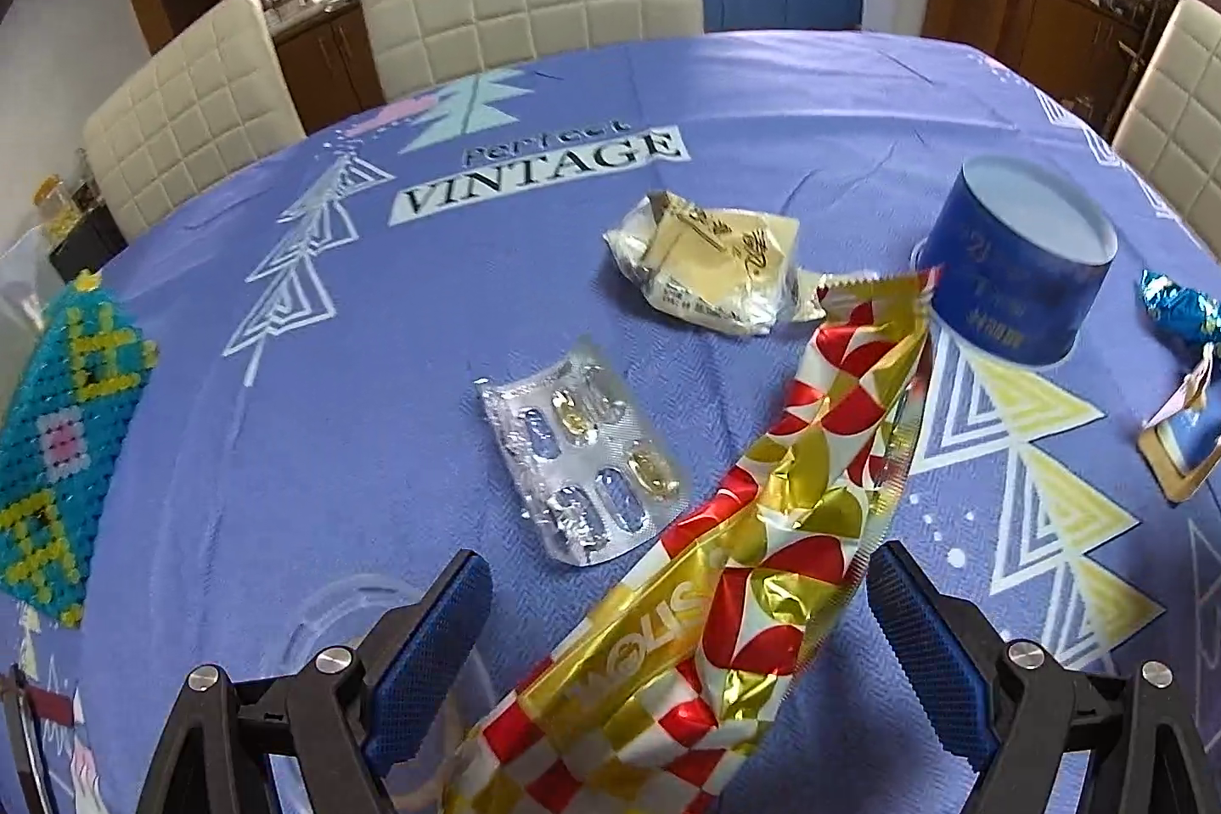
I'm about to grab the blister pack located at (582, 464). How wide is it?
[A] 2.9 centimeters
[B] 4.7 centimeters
[B]

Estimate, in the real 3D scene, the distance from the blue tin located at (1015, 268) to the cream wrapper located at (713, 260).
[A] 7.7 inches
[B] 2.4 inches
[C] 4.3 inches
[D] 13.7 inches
[C]

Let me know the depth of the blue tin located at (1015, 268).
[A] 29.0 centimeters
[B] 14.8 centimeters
[B]

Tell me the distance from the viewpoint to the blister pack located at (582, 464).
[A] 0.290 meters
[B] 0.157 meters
[B]

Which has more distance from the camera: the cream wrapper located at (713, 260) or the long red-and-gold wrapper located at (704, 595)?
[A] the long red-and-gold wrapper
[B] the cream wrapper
[B]

